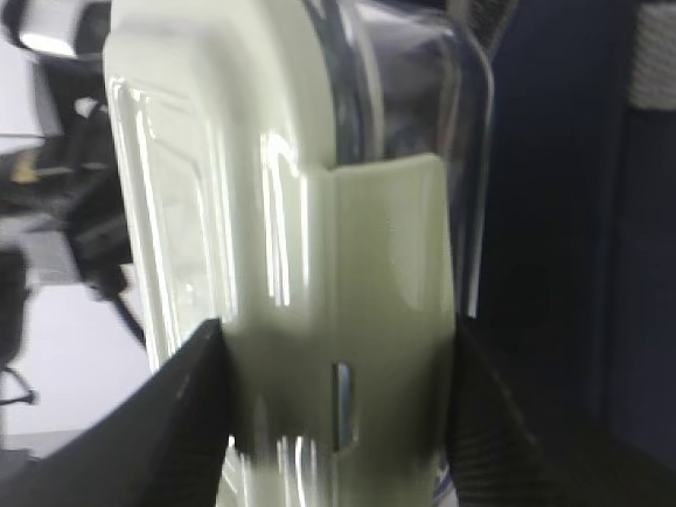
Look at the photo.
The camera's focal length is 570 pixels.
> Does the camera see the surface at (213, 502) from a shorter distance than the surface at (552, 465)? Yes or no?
No
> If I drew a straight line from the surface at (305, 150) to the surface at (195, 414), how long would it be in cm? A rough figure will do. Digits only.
4
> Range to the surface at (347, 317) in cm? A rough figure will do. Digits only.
9
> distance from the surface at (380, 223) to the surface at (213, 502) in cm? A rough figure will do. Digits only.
6
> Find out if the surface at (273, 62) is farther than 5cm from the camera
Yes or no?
Yes
